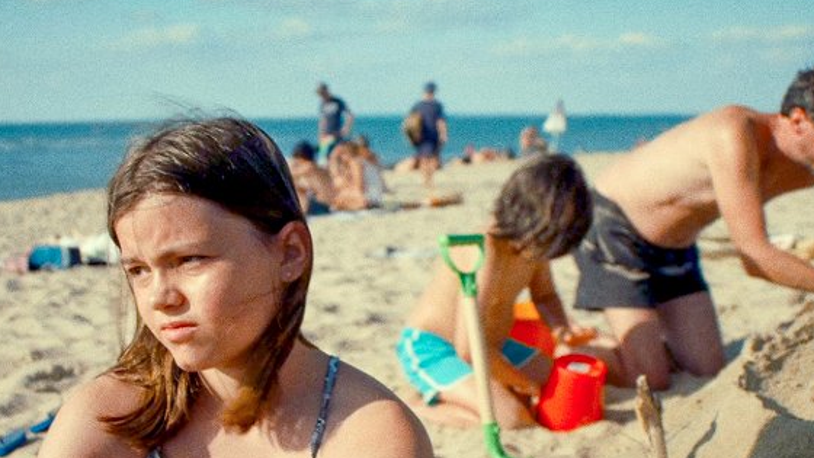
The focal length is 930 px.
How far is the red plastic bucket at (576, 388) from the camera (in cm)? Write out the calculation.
Opposite edges: (570, 353), (570, 431)
True span ≈ 27.7 cm
Span in the image = 431 − 353 = 78 px
Depth = focal length × true span ÷ span in the image = 930 × 27.7 ÷ 78 = 330.3 cm
